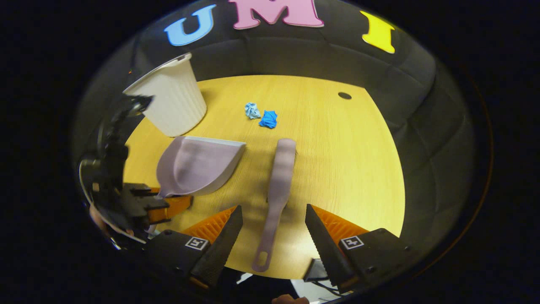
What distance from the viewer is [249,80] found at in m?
0.491

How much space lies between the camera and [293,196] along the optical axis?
0.228 metres

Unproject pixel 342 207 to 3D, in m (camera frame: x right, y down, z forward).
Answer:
(0.131, 0.109, 0.205)

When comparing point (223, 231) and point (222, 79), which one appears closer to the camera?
point (223, 231)

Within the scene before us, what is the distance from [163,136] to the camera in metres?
0.345

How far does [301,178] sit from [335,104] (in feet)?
0.982

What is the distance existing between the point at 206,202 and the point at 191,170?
93 mm

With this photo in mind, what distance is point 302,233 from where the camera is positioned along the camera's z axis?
0.188m

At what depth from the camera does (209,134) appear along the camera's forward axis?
325 mm

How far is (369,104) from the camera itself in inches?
14.52

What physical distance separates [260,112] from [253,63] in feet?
1.141

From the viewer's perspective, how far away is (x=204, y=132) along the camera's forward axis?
33.2cm

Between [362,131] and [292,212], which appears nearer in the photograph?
[292,212]

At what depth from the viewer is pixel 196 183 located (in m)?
0.249

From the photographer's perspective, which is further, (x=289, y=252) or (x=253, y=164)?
(x=253, y=164)

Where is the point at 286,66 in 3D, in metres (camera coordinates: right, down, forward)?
(0.067, -0.435, 0.465)

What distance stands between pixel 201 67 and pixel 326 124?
0.691 metres

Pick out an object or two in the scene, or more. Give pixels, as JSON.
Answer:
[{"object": "lilac broom", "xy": [280, 177]}]
